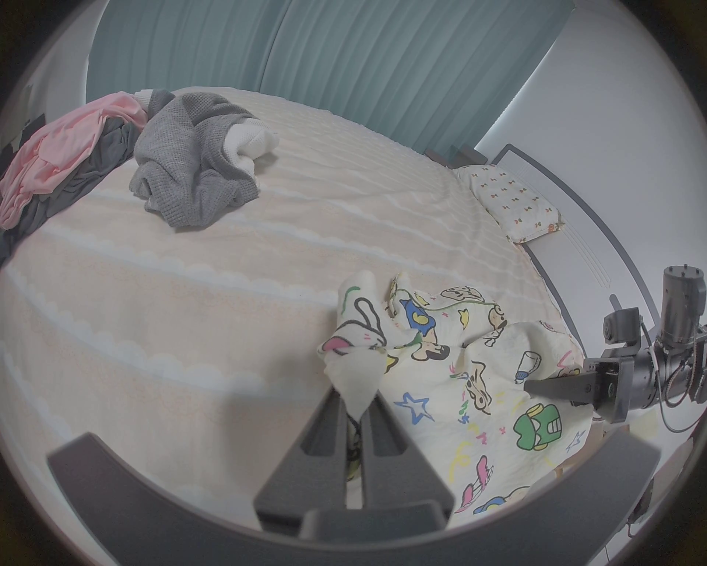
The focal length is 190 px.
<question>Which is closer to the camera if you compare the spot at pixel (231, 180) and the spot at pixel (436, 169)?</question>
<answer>the spot at pixel (231, 180)</answer>
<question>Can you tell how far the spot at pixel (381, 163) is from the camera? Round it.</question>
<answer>20in</answer>
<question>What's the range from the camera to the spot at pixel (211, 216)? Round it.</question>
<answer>6in</answer>
